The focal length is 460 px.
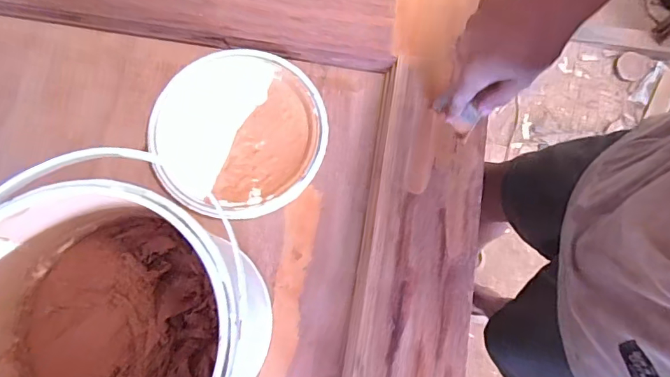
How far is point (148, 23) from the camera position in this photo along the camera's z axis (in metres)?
0.507

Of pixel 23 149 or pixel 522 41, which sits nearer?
pixel 522 41

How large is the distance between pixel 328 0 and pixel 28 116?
342 mm

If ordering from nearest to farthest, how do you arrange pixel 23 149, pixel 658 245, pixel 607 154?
1. pixel 658 245
2. pixel 23 149
3. pixel 607 154

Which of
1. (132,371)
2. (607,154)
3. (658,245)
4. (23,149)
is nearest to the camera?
(132,371)

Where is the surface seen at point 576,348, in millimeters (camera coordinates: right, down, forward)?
(269, 178, 517)

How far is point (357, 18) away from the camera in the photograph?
1.659 feet

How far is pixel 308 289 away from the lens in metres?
0.446

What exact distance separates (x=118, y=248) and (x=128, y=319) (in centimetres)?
5.5

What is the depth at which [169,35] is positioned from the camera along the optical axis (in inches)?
20.11

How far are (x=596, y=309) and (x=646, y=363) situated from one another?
69 millimetres

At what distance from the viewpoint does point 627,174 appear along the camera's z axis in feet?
1.656

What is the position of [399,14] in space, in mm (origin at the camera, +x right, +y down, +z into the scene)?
(71, -190, 508)

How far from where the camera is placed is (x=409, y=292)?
439 millimetres

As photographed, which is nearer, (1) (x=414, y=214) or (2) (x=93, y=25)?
(1) (x=414, y=214)

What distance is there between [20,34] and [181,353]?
0.411 metres

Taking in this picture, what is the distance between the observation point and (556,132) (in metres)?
1.428

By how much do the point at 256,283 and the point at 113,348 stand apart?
13.7cm

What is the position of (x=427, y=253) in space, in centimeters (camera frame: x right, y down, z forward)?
(8.8, 6.3, 44.6)

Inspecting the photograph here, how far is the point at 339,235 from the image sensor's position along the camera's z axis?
1.510 feet

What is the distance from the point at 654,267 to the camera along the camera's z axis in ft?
1.278

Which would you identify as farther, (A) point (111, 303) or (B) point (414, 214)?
(B) point (414, 214)

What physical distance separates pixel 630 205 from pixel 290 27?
1.290 ft
